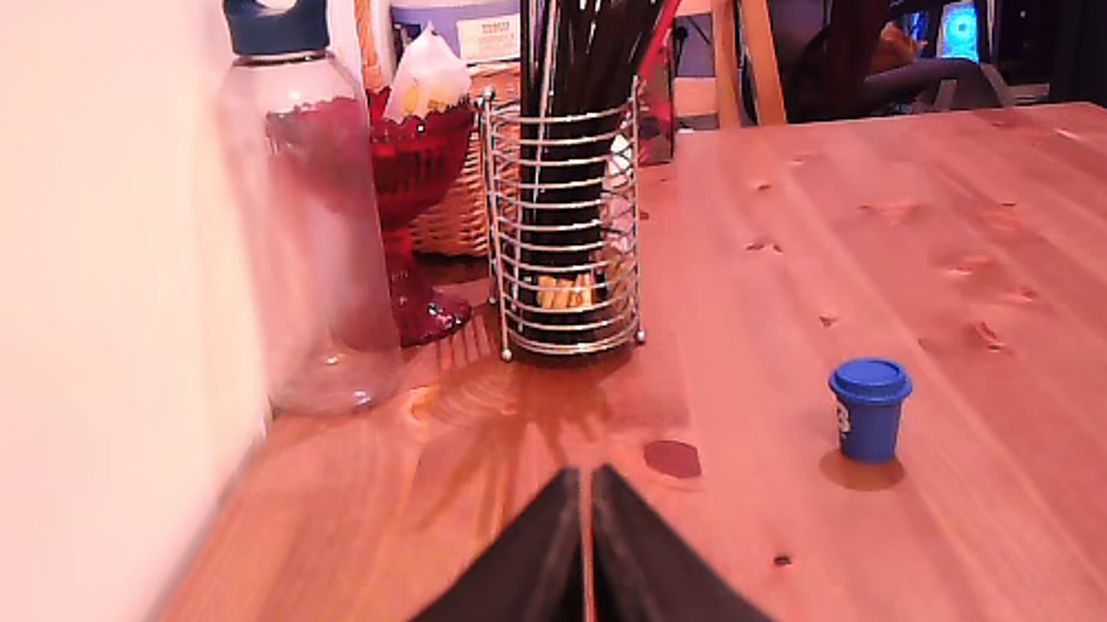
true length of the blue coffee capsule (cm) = 5.5
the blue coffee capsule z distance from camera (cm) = 48.9
